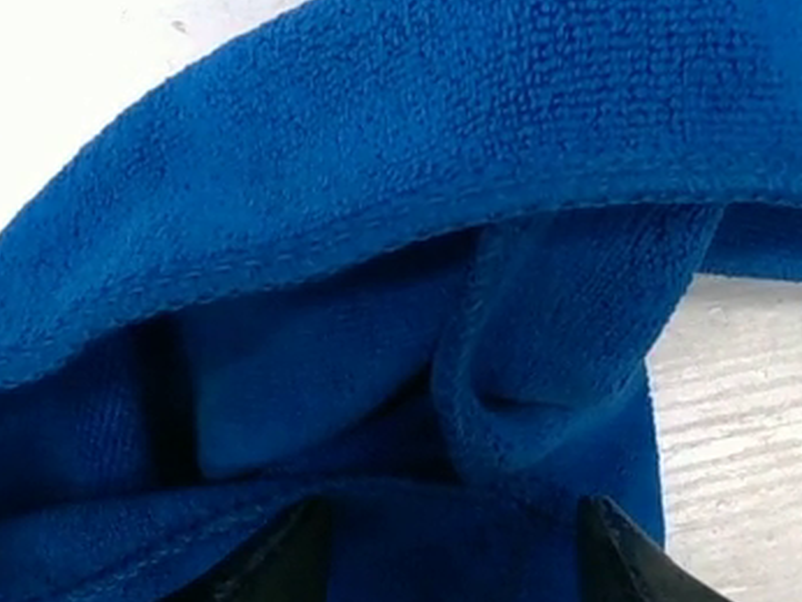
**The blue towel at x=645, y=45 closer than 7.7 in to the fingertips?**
yes

